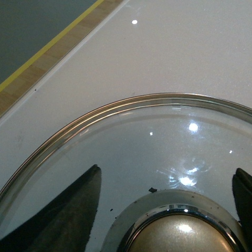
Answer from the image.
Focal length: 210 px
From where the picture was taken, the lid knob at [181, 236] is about 7 cm away.
